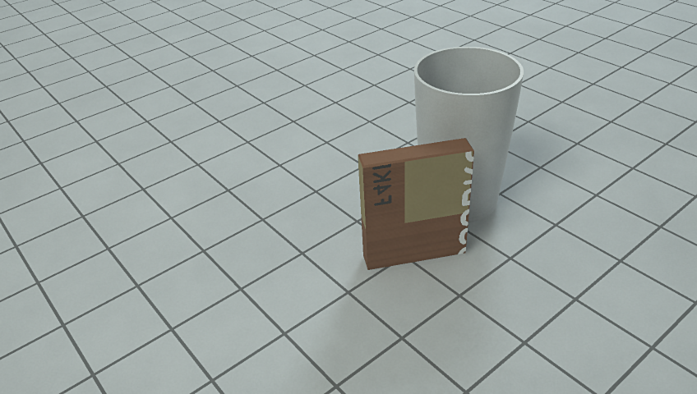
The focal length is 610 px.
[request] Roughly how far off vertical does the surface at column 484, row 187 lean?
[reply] 4°.
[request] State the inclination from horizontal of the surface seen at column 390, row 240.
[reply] 90°.
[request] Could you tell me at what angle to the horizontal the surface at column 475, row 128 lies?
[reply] 87°.
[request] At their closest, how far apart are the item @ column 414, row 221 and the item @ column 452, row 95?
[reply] 10 millimeters.
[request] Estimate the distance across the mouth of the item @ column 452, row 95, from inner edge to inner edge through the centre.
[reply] 49 millimeters.
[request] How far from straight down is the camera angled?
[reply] 52°.
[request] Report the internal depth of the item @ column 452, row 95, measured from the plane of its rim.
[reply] 71 millimeters.
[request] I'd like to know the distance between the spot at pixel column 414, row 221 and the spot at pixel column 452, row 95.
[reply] 61 millimeters.
